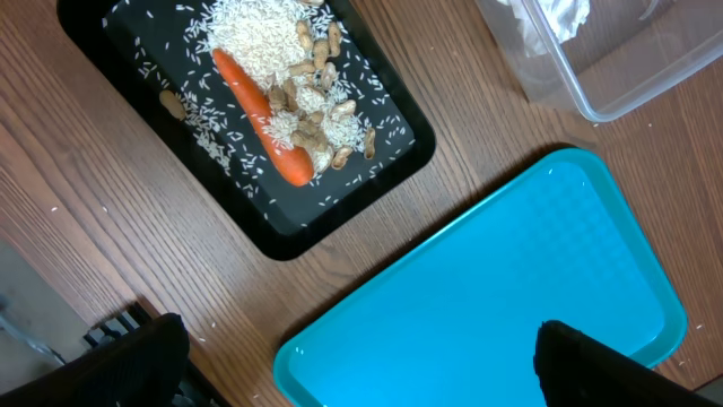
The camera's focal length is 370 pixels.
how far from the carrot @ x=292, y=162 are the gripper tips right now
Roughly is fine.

approx 25 centimeters

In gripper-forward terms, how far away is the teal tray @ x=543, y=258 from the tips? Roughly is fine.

It's 26 centimeters.

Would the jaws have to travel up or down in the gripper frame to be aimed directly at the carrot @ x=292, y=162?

For pointing at the carrot @ x=292, y=162, the required vertical shift in gripper coordinates is down.

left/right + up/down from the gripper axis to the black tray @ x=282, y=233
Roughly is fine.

Shift 8 centimeters left and 12 centimeters down.

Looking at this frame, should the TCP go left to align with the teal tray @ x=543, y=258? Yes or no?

no

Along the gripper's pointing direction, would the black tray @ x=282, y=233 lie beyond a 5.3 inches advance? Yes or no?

yes

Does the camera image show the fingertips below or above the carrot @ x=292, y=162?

In the camera image, the fingertips are below the carrot @ x=292, y=162.

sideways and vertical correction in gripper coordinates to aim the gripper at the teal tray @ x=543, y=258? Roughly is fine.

It's 20 centimeters right and 16 centimeters down in the gripper's frame.

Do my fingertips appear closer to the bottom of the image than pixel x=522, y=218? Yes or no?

Yes.

